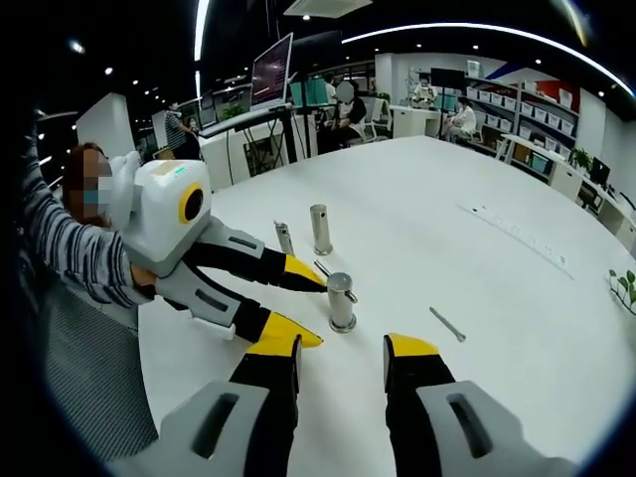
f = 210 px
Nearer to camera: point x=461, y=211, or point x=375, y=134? point x=461, y=211
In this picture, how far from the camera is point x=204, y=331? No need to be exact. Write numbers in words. one hundred eighty-nine millimetres
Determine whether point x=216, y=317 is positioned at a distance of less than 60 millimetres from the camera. no
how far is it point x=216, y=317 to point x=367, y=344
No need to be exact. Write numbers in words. one hundred thirty-two millimetres
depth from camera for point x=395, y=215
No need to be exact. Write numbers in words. three hundred thirty-seven millimetres
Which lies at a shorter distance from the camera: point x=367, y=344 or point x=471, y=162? point x=367, y=344
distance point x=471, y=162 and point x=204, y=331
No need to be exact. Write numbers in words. eight hundred forty-four millimetres
